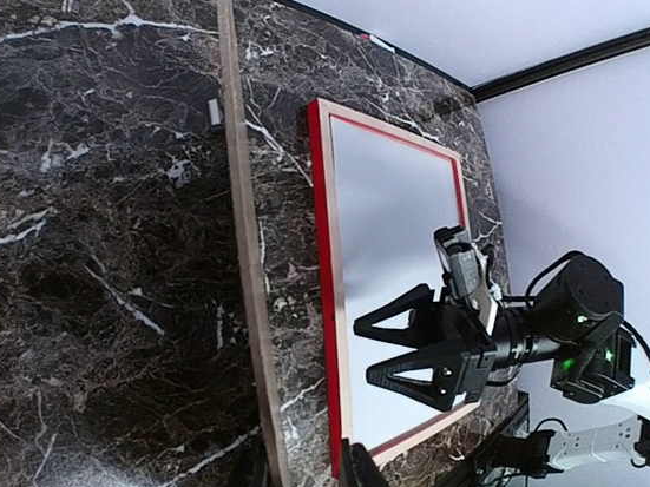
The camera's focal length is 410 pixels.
the point at (629, 394) distance to camera:
12.6 inches
the point at (80, 287) depth:
10.4 inches
the point at (13, 355)/the point at (321, 12) closer to camera:
The point at (13, 355)
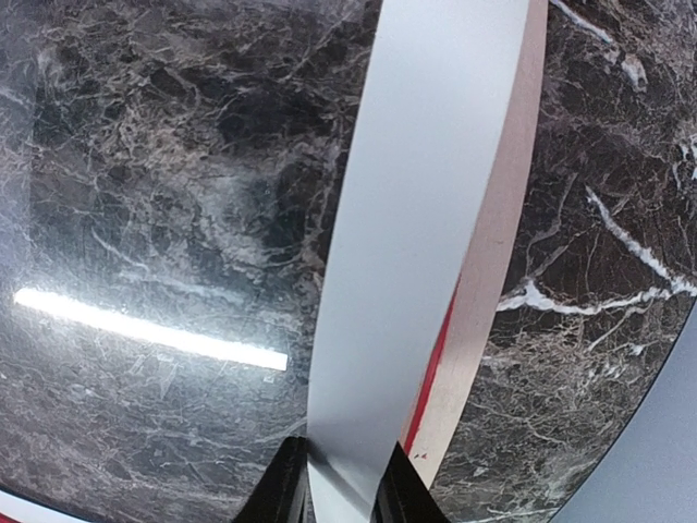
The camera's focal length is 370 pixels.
the point at (274, 252) distance to camera:
4.7 inches
the point at (627, 191) depth:
4.7 inches
the point at (178, 498)/the point at (52, 351) closer to camera:
The point at (52, 351)
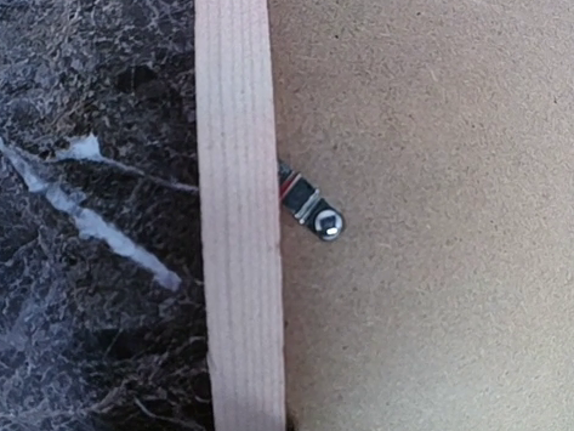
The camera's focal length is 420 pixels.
the point at (85, 213) distance to camera:
3.7 inches
the point at (505, 60) depth:
4.2 inches
